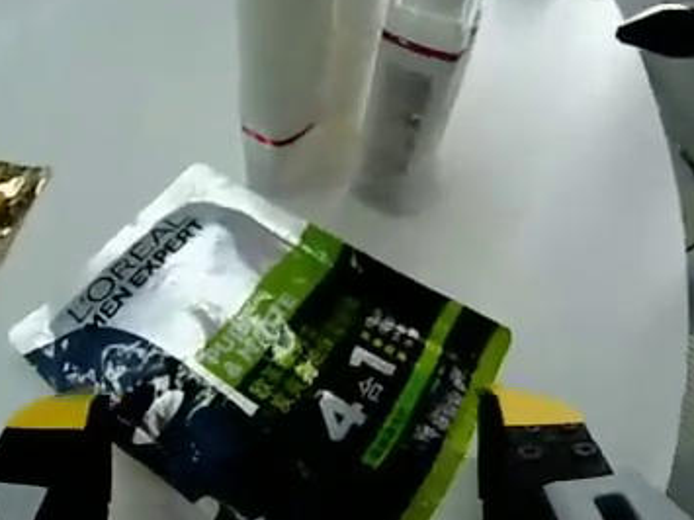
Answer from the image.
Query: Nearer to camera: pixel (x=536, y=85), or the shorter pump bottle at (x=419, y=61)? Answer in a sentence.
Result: Depth-wise, of pixel (x=536, y=85) and the shorter pump bottle at (x=419, y=61), the nearer is the shorter pump bottle at (x=419, y=61).
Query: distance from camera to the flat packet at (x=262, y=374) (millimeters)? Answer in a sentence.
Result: In this image, the depth of the flat packet at (x=262, y=374) is roughly 130 mm.
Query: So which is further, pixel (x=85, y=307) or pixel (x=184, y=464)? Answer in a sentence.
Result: Out of pixel (x=85, y=307) and pixel (x=184, y=464), the one further from the camera is pixel (x=85, y=307).
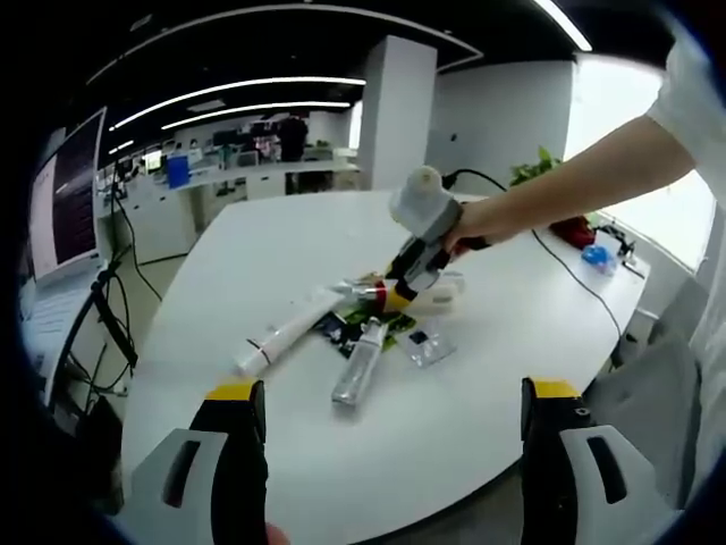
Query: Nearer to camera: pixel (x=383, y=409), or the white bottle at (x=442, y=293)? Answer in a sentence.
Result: Depth-wise, of pixel (x=383, y=409) and the white bottle at (x=442, y=293), the nearer is pixel (x=383, y=409).
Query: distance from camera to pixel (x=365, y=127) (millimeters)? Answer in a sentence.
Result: In this image, the depth of pixel (x=365, y=127) is roughly 2535 mm.
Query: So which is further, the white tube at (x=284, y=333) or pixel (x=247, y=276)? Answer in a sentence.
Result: Out of the white tube at (x=284, y=333) and pixel (x=247, y=276), the one further from the camera is pixel (x=247, y=276).
